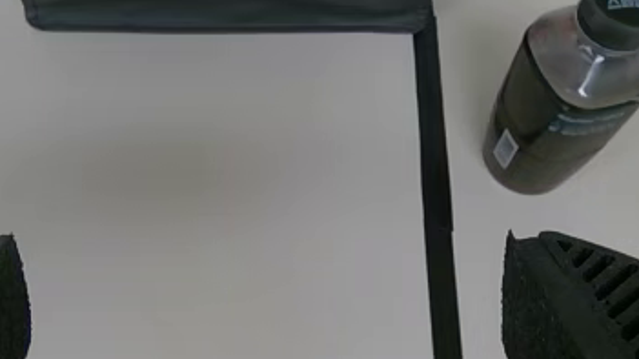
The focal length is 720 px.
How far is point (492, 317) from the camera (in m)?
0.45
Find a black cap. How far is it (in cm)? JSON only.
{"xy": [625, 0], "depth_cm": 34.8}
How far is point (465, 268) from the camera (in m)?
0.46
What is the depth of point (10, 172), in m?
0.48
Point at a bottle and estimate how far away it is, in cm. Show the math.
Pixel: (583, 68)
Edges: (526, 35), (622, 122)
Size in pixels = √((622 − 526)² + (122 − 35)²) = 130 px
True size ≈ 7.2 cm
Depth = focal length × true size / size in pixels = 720 × 7.2 / 130 = 39.9 cm
